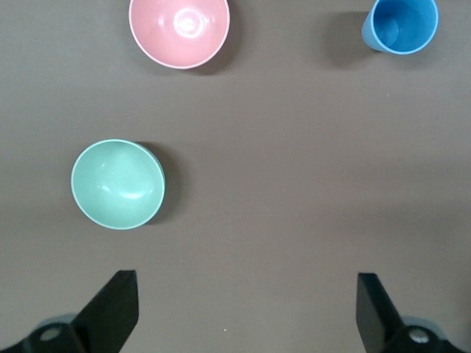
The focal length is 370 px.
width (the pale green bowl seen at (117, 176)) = 13.3 centimeters
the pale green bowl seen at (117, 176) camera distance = 58.3 centimeters
